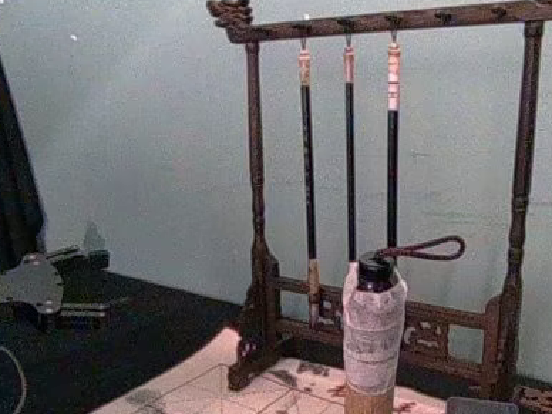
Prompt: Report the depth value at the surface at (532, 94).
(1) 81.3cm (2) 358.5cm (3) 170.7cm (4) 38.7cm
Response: 4

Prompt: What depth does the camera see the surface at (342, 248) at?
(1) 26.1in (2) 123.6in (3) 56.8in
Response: 1

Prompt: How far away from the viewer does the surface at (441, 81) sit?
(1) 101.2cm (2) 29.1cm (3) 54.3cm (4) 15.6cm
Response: 3

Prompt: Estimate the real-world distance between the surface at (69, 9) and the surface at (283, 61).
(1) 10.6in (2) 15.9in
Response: 2

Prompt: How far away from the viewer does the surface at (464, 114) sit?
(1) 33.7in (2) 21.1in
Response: 2

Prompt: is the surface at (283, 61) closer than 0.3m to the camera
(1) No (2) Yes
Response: 1

